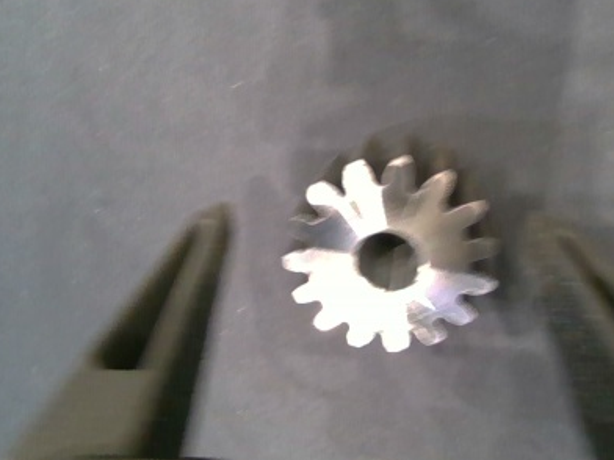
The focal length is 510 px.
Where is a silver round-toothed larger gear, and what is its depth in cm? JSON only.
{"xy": [382, 208], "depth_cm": 10.9}
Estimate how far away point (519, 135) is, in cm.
13.6
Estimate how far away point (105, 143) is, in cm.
15.5
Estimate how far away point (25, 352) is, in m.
0.19
